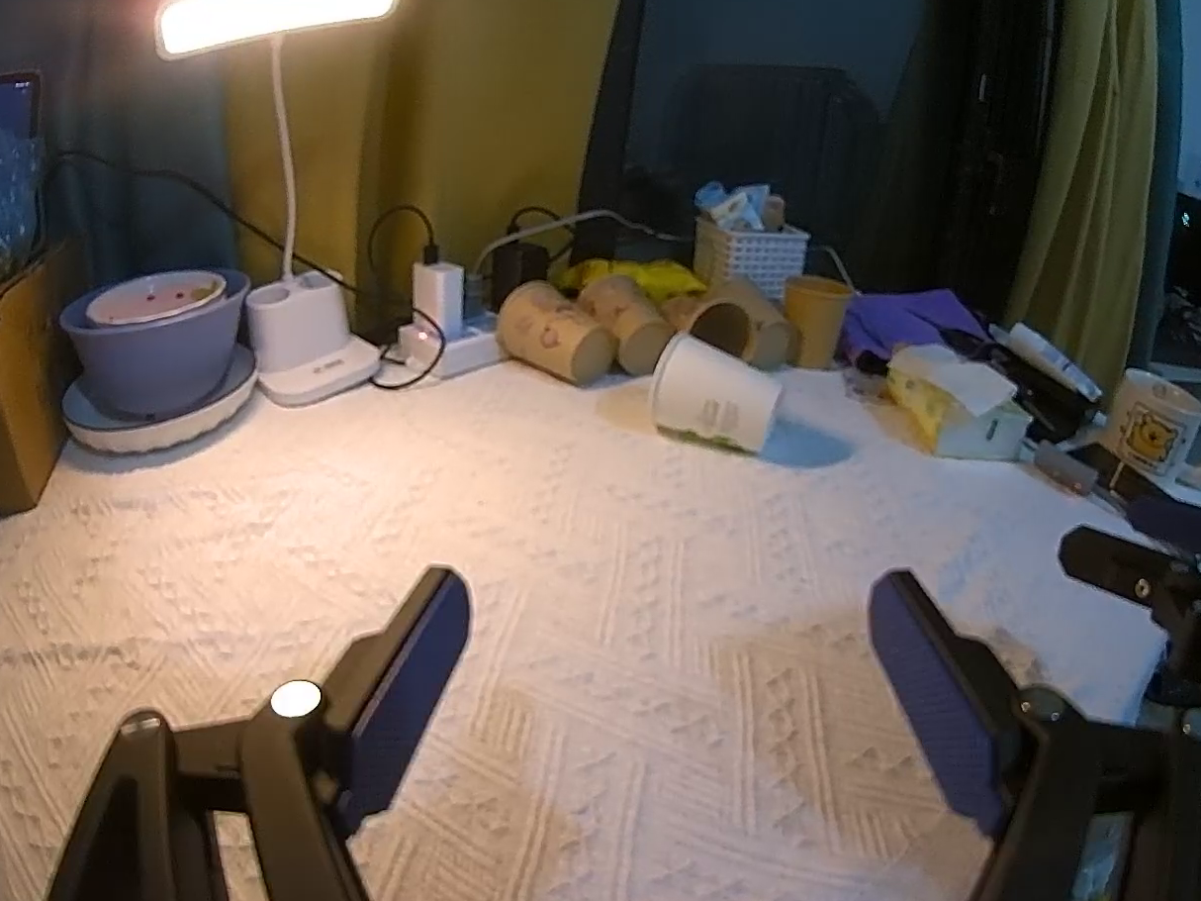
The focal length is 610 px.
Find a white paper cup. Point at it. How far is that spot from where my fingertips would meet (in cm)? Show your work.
Where the fingertips would meet: at (662, 579), depth ≈ 13.1 cm
White paper cup: at (709, 394), depth ≈ 40.7 cm
Forward = object depth − fingertip depth = 40.7 − 13.1 = 27.6 cm
Right of the fingertips ≈ 3.1 cm
Down from the fingertips ≈ -5.2 cm
Total distance = √(forward² + right² + down²) = √(27.6² + 3.1² + (-5.2)²) = 28.3 cm
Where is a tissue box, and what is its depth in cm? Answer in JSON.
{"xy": [963, 408], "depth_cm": 42.8}
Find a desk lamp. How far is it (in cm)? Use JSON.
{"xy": [309, 354], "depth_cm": 43.8}
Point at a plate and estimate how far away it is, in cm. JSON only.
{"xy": [160, 296], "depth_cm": 36.2}
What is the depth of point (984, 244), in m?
1.048
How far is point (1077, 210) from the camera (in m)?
0.921
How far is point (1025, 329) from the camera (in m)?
0.569
